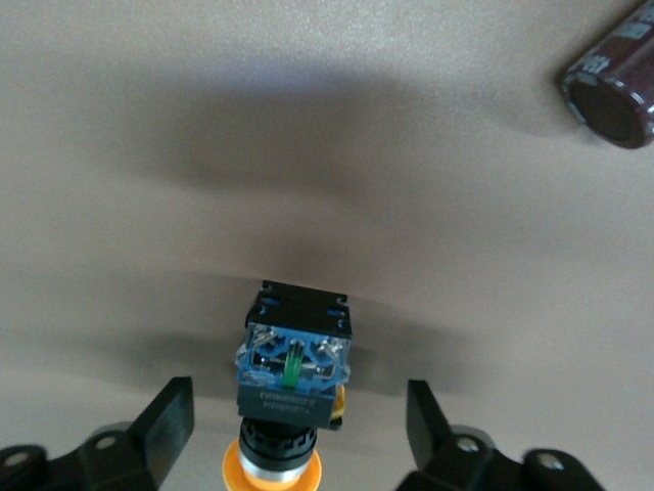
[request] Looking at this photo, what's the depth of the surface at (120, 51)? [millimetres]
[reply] The surface at (120, 51) sits about 117 mm away.
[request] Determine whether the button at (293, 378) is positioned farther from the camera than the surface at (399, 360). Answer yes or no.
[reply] no
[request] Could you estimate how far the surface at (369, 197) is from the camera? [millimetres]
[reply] About 135 mm from the camera.
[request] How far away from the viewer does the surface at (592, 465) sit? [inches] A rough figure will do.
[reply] Approximately 7 in.
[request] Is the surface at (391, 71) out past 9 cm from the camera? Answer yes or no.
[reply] yes
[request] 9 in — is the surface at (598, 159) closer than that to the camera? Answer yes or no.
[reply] yes
